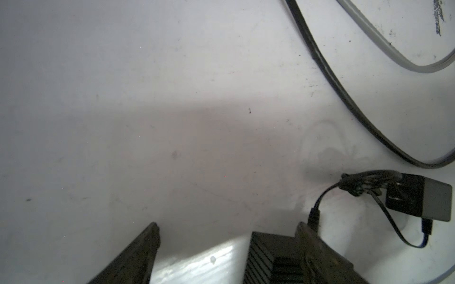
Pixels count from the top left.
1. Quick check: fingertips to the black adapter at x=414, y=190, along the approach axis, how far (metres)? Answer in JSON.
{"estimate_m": 0.044}
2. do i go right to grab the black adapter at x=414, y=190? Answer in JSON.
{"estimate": true}
